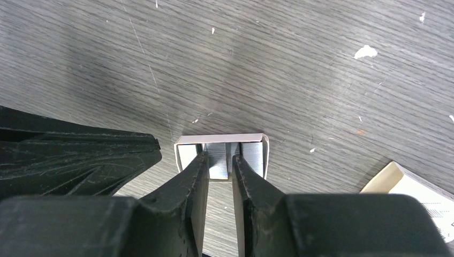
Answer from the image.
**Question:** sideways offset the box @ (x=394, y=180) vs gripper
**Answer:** 0.101 metres right

